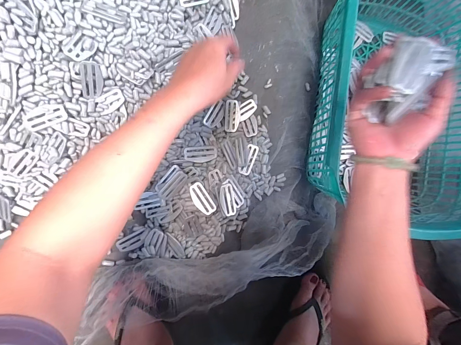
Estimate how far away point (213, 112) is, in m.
0.452
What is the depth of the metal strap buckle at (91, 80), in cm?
37.0
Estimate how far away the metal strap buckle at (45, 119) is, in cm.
36.0
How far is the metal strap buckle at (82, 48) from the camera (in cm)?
34.5
